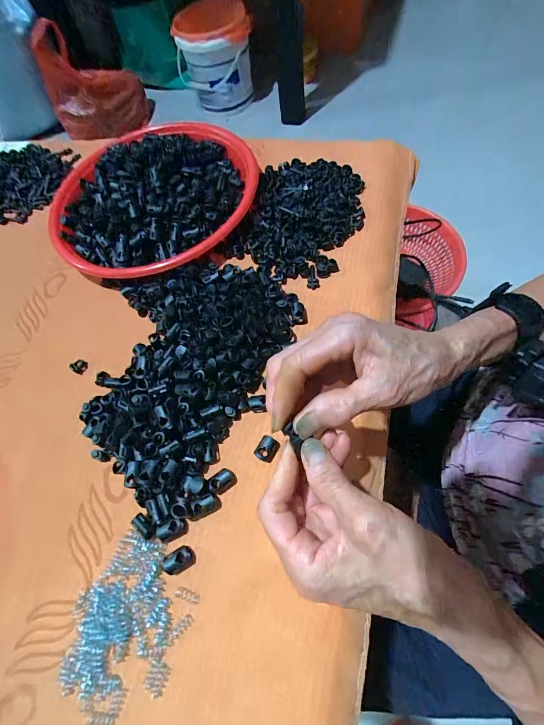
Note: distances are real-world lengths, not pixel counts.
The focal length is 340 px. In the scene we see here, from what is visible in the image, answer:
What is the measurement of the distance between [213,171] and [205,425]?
1.044ft

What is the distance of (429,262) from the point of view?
2.266 feet

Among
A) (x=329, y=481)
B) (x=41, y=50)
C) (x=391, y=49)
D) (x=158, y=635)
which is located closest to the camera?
(x=329, y=481)

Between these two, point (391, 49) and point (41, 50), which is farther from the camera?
point (391, 49)

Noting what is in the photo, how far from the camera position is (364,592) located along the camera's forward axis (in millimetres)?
173

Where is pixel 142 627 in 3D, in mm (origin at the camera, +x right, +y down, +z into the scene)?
(-91, 187, 240)

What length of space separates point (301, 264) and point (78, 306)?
0.252m

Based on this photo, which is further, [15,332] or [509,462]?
[15,332]

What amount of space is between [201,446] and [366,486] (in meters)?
0.136

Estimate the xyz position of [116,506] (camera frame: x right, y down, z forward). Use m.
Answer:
(-0.130, 0.120, 0.284)

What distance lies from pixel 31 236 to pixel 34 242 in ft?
0.041

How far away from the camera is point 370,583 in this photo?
0.562 feet

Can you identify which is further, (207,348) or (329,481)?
(207,348)

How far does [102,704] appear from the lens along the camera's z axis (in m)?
0.225

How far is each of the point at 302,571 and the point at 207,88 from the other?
158.8 centimetres

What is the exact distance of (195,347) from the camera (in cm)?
30.7

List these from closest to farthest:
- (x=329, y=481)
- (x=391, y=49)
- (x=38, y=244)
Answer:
(x=329, y=481), (x=38, y=244), (x=391, y=49)

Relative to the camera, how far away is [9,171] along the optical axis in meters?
0.480

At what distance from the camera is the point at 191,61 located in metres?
1.183

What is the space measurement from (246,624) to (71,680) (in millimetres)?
124

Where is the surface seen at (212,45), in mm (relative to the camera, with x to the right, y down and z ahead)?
(-197, -1051, 1127)

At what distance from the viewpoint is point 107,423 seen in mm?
297

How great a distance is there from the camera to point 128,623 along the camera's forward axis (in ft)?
0.793
